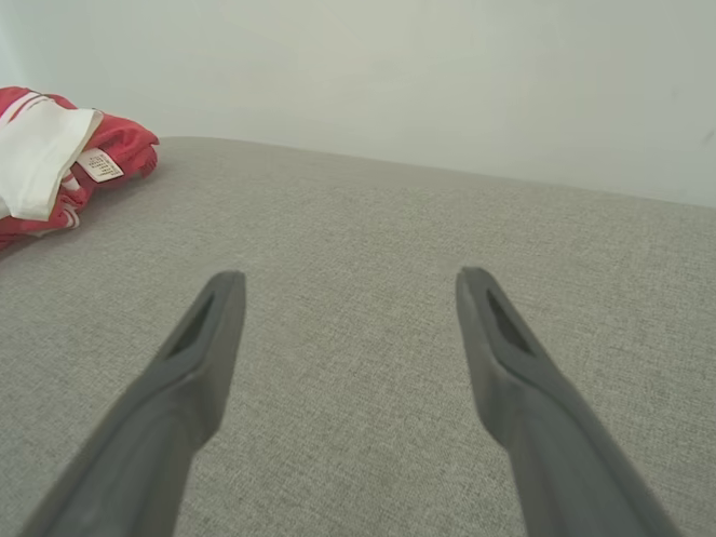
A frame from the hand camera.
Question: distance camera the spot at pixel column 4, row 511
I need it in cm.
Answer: 20.5 centimeters

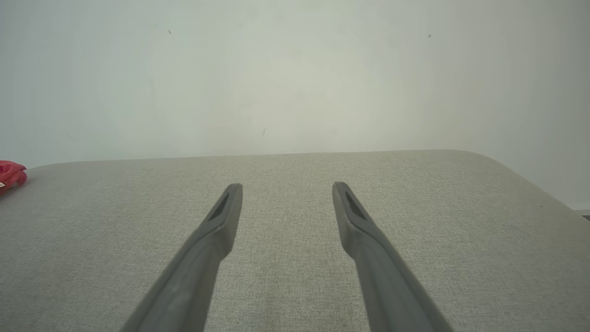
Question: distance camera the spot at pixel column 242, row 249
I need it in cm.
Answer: 22.9 centimeters

